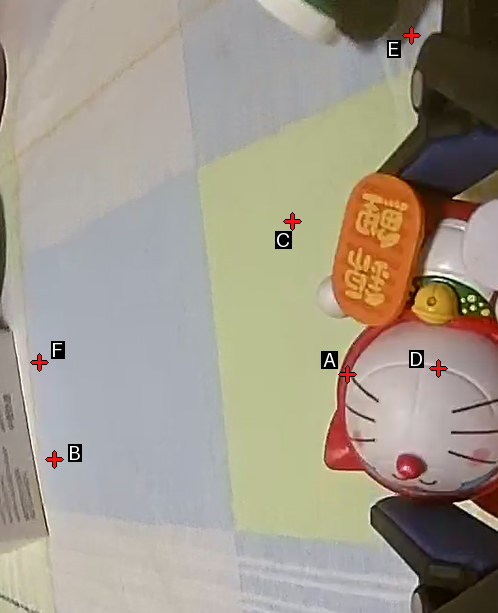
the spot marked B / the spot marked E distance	0.290m
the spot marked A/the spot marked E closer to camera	the spot marked A
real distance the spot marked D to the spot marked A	0.021m
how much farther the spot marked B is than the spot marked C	0.132m
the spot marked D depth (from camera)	0.127m
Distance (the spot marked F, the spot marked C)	0.208m
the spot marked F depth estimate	0.391m
